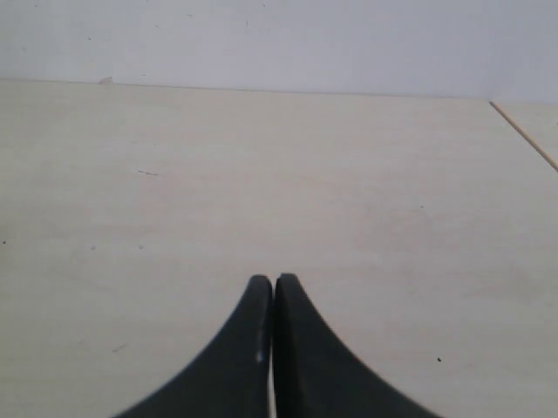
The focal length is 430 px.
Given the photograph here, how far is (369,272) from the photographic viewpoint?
14.51 inches

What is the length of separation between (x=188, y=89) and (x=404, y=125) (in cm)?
33.3

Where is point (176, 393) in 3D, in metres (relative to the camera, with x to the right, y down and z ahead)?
(-0.015, 0.030, 0.064)

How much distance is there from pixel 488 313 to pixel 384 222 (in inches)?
4.89

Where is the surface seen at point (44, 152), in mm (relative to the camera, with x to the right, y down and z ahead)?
(-270, -45, 501)

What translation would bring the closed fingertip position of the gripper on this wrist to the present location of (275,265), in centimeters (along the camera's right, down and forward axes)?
(-0.1, 3.1, 25.0)

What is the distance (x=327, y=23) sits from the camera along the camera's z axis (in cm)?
61.7

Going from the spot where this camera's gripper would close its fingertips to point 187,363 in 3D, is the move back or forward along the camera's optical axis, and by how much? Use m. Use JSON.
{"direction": "forward", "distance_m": 0.171}

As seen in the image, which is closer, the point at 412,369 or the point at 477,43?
the point at 412,369

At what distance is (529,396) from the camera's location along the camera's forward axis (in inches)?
11.20

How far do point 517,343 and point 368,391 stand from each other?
0.310 meters

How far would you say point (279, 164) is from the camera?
50.7 centimetres

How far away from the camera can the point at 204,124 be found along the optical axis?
579 millimetres

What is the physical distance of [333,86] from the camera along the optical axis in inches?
26.73

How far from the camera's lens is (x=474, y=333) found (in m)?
0.324

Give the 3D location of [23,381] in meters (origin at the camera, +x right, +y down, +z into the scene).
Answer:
(-0.161, 0.121, 0.275)

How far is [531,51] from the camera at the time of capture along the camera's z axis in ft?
2.114

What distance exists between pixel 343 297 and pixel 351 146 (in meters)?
0.254

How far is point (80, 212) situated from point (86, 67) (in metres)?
0.335

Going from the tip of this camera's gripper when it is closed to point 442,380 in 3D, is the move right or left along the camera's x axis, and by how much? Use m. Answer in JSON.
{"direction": "right", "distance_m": 0.111}

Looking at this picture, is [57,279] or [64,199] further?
[64,199]

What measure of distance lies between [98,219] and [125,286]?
9.4cm

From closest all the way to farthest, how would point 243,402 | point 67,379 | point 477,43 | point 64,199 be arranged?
point 243,402
point 67,379
point 64,199
point 477,43

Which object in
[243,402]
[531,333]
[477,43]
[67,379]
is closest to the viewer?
[243,402]

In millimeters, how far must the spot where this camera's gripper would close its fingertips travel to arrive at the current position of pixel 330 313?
223

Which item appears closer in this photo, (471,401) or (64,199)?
(471,401)

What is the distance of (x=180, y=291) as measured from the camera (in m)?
0.341
